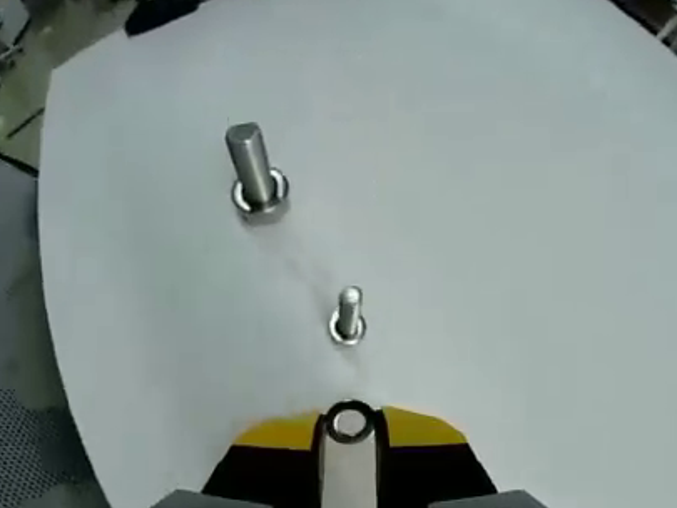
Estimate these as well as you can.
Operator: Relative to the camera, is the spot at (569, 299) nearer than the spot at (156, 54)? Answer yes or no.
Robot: yes
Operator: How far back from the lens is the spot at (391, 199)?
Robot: 23.6 centimetres
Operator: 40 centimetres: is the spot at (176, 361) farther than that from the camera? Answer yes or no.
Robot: no
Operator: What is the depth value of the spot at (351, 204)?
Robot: 23.4 centimetres
